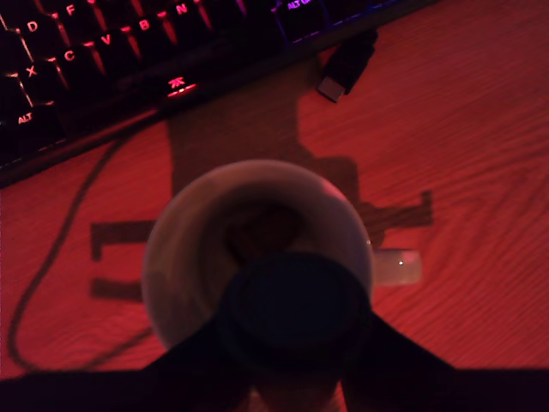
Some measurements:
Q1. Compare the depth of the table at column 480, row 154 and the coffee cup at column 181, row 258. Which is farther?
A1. The table is farther.

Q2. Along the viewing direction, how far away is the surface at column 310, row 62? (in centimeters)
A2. Somewhere near 22.3 cm.

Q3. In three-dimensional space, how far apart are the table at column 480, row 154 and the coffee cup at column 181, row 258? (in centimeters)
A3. 17.4 cm

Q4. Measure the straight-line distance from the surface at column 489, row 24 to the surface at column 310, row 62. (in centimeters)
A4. It's about 11.0 cm.

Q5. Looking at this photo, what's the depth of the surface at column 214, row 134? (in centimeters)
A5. Around 21.6 cm.

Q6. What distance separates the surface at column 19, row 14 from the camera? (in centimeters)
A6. The depth is 18.1 cm.

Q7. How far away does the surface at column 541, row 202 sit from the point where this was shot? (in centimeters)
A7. I'd estimate 22.0 cm.

